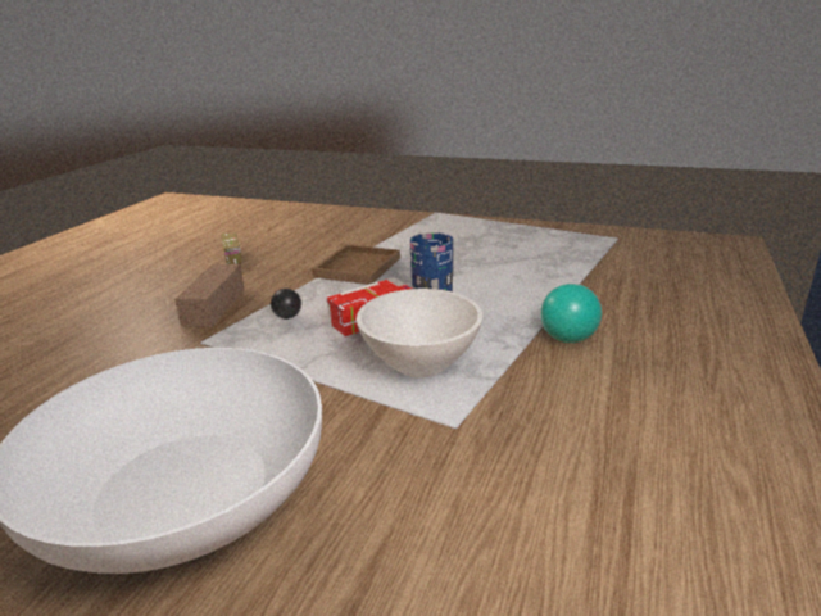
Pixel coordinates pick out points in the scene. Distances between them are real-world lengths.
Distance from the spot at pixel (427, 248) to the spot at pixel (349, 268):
21 centimetres
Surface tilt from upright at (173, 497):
90 degrees
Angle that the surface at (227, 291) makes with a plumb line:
0 degrees
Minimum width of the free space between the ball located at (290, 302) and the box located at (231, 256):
21 centimetres
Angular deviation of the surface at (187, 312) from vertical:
0 degrees
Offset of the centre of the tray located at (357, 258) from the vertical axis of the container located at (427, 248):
18 centimetres
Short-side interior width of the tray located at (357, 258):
8 centimetres
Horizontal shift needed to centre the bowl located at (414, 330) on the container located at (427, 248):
14 centimetres
